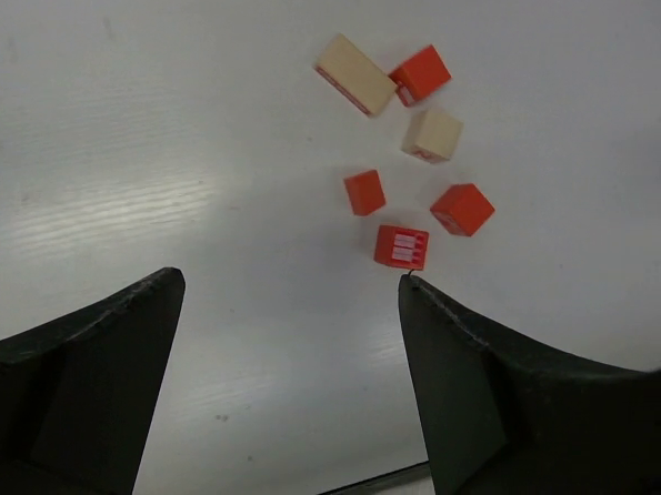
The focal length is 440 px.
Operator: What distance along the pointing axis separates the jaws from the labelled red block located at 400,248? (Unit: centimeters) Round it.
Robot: 11 cm or so.
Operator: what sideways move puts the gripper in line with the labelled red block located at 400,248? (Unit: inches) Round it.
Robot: About 3 in right.
